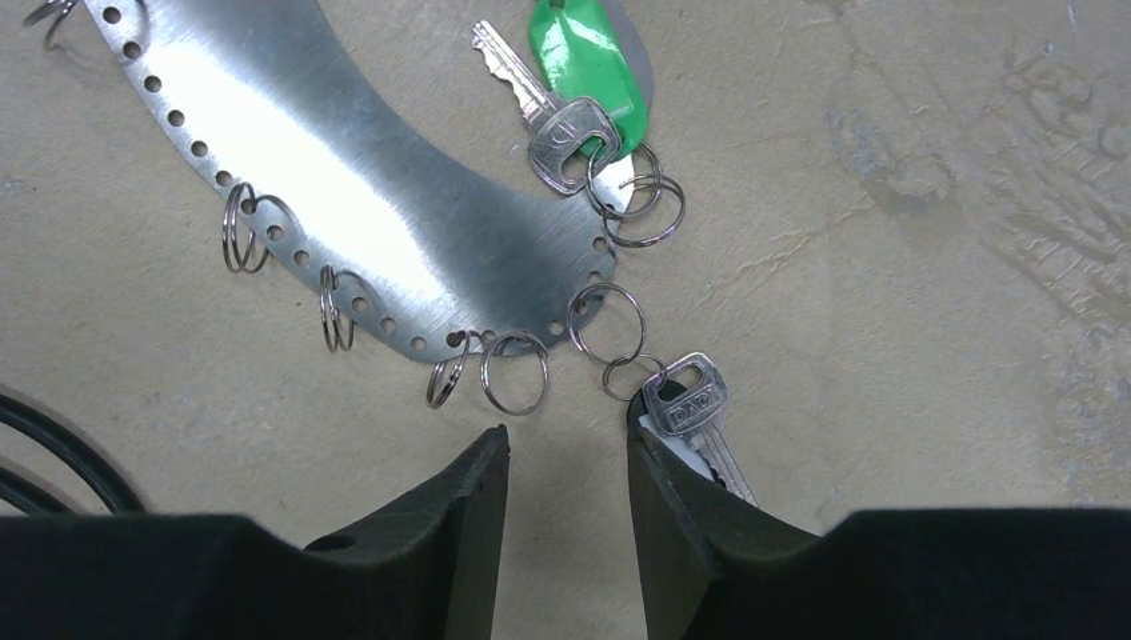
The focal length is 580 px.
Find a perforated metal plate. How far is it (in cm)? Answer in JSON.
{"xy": [458, 254], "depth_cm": 16.2}
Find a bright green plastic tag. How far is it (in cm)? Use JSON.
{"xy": [575, 46], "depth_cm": 15.9}
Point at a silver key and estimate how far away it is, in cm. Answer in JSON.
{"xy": [563, 120], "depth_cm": 16.0}
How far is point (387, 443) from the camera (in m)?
0.16
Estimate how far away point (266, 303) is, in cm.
15.7
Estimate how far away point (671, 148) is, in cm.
16.8
